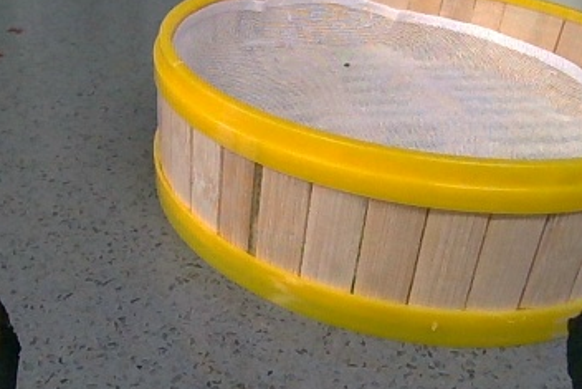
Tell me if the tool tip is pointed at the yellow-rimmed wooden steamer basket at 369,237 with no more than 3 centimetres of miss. no
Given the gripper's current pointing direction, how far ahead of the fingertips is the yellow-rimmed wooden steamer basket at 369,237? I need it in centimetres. 8.5 centimetres
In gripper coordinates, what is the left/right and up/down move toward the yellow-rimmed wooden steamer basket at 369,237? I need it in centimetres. right: 3.3 centimetres; down: 3.8 centimetres
